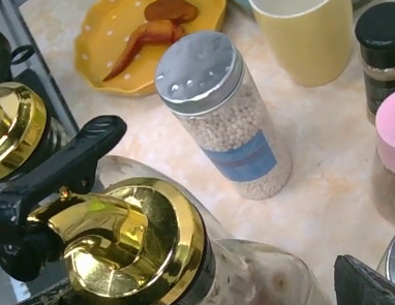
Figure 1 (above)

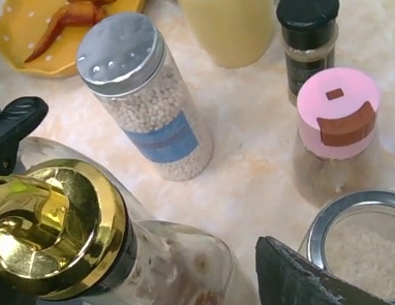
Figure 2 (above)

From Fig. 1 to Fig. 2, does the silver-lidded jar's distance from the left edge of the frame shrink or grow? shrink
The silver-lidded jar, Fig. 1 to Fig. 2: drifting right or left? left
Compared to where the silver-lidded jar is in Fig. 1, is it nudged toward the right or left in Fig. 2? left
